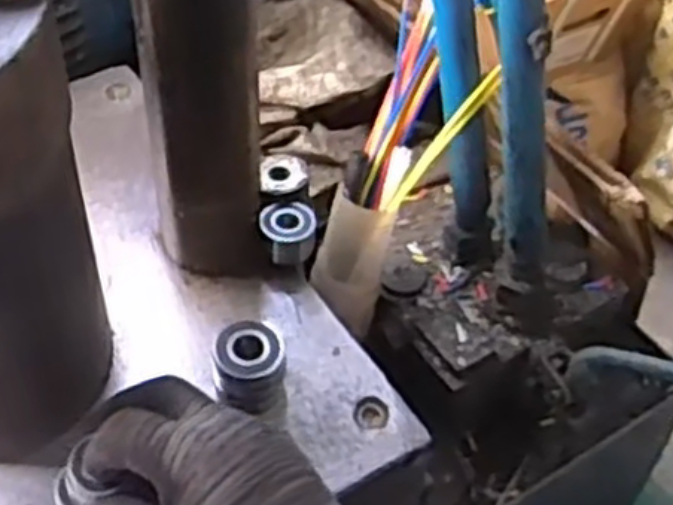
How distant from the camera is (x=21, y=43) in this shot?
1.244 feet

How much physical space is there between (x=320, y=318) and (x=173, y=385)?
14.3cm

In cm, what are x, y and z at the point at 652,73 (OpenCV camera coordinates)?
(34.9, -20.2, 115.6)

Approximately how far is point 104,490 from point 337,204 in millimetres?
267

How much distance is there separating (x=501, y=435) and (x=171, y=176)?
0.370 m

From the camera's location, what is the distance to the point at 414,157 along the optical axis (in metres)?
0.683

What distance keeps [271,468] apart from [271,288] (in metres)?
0.192

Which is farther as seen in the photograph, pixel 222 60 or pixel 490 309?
pixel 490 309

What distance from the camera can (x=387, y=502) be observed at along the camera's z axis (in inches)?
26.23

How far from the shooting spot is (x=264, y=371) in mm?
547

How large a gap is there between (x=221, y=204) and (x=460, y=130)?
0.551ft

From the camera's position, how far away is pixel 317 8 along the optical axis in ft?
3.158

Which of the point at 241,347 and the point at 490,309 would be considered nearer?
the point at 241,347

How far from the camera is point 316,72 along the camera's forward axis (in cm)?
81.7

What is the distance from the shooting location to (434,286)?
739mm

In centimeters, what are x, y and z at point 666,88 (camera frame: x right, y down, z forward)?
(36.0, -18.4, 114.8)

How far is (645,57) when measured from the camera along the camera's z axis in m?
1.194

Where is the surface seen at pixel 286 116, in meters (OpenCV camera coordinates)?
(-0.042, -0.110, 0.809)

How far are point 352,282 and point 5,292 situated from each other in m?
0.310

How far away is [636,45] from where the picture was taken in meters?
1.200
